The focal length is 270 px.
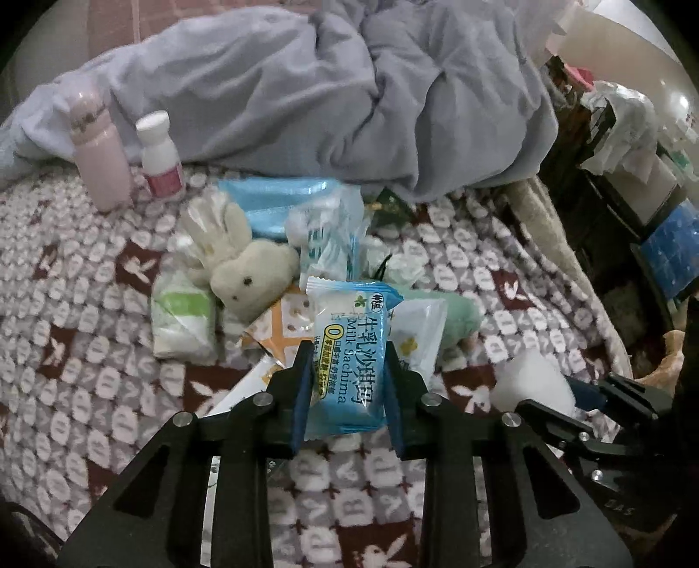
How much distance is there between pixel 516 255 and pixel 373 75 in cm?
26.6

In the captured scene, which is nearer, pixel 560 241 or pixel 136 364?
pixel 136 364

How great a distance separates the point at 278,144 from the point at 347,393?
26.3 centimetres

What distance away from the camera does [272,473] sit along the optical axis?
5.35 inches

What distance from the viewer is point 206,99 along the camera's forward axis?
8.89 inches

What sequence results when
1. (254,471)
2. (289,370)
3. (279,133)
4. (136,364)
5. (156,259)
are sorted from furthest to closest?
(279,133)
(156,259)
(136,364)
(289,370)
(254,471)

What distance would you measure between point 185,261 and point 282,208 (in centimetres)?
9.0

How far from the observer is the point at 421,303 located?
16.0 centimetres

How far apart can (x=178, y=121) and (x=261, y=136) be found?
12.6 centimetres

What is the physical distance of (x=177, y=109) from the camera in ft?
0.764

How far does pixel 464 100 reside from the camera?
0.221 metres

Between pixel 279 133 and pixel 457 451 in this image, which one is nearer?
pixel 457 451

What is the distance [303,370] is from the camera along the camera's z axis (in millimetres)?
97

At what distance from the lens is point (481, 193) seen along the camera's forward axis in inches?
13.17

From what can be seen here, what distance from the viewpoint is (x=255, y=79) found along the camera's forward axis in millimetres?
210

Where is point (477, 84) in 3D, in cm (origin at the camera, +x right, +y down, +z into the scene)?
(14.6, -22.2, 21.1)

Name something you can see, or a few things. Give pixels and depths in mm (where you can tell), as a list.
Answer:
- blue Milk Sachima snack packet (349,322): 118 mm
- pink bottle (98,148)
- cream plush rabbit (250,272): 168 mm
- tissue pack (184,322): 172 mm
- white bottle (159,153): 221 mm
- grey duvet (306,87): 213 mm

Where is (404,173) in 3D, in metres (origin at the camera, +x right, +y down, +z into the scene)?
(0.066, -0.126, 0.282)
